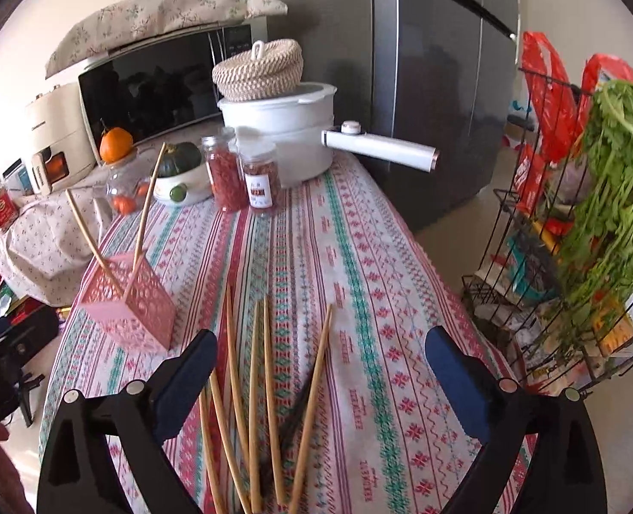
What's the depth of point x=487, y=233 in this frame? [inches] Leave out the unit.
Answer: 35.2
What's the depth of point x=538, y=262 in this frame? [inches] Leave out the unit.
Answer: 9.4
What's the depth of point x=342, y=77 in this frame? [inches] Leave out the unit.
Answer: 22.2
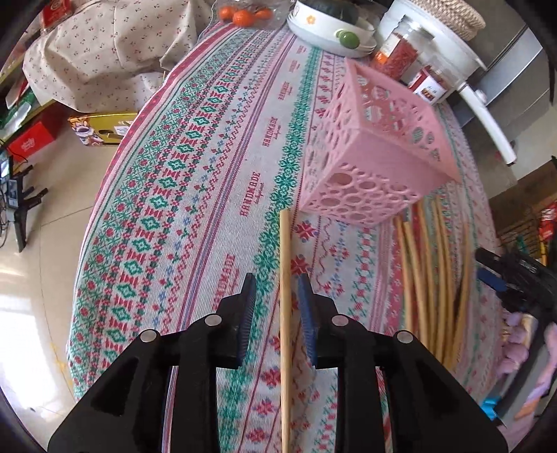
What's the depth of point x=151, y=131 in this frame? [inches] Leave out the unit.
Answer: 6.5
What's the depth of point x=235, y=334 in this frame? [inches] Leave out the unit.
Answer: 2.6
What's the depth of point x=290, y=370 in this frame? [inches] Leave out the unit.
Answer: 5.0
